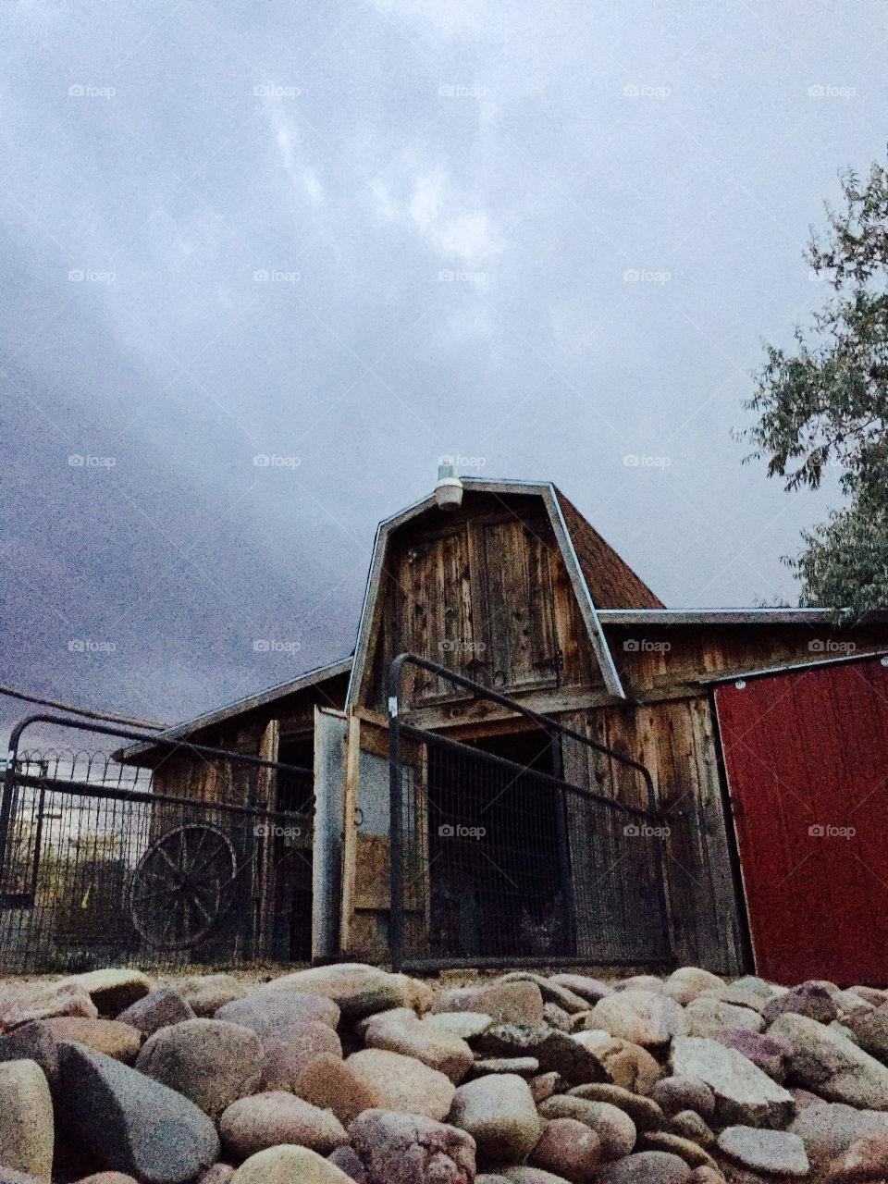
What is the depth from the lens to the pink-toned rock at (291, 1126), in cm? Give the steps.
Edge pixels: (219, 1135), (343, 1126)
True span across the line of sight ≈ 29.4 cm
Apparent span = √((343 - 219)² + (1135 - 1126)²) = 124 px
Focal length ≈ 900 px
Depth = focal length · true span / apparent span = 900 · 29.4 / 124 = 213.4 cm
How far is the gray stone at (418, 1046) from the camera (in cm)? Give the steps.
Edge pixels: (365, 1019), (471, 1065)
True span across the line of sight ≈ 35.5 cm
Apparent span = √((471 - 365)² + (1065 - 1019)²) = 116 px
Depth = focal length · true span / apparent span = 900 · 35.5 / 116 = 275.4 cm
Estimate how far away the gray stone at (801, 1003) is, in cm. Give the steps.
Edge pixels: (764, 1007), (838, 1007)
True span across the line of sight ≈ 33.0 cm
Apparent span = 838 - 764 = 74 px
Depth = focal length · true span / apparent span = 900 · 33.0 / 74 = 401.4 cm
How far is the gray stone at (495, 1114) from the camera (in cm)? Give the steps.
Edge pixels: (448, 1119), (541, 1119)
True span across the line of sight ≈ 24.6 cm
Apparent span = 541 - 448 = 93 px
Depth = focal length · true span / apparent span = 900 · 24.6 / 93 = 238.1 cm
